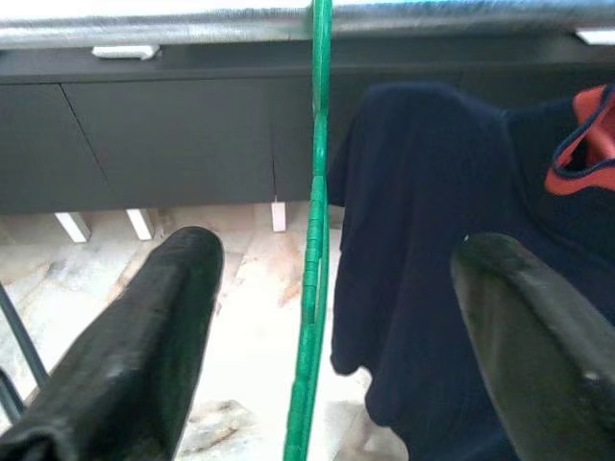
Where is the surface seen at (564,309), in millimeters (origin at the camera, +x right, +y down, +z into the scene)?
(42, 13, 65)

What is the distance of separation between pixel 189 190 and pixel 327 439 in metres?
0.634

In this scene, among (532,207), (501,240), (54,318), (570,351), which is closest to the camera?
(570,351)

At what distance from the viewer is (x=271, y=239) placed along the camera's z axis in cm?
118.1

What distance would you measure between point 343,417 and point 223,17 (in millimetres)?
874

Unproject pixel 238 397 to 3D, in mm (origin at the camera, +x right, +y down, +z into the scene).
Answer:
(-165, 375, 876)

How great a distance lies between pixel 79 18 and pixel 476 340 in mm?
151

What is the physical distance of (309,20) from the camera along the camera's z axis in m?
0.136

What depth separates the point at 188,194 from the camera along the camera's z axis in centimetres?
93.4

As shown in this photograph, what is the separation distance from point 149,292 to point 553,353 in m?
0.068

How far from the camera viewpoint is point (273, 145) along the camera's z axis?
33.47 inches

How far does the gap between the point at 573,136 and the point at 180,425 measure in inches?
8.12

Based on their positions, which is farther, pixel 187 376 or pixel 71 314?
pixel 71 314

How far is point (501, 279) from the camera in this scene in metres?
0.078

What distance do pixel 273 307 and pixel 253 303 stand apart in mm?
56

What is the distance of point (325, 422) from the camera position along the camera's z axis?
84.7 centimetres

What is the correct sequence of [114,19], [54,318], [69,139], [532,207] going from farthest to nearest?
[54,318] → [69,139] → [532,207] → [114,19]

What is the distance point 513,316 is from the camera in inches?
2.88

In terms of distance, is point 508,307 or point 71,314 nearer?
point 508,307

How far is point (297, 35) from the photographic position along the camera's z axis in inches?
5.67

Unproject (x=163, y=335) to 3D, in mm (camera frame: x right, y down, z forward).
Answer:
(-24, 17, 63)

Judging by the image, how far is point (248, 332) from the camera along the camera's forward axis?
3.212ft

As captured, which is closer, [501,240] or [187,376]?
[187,376]
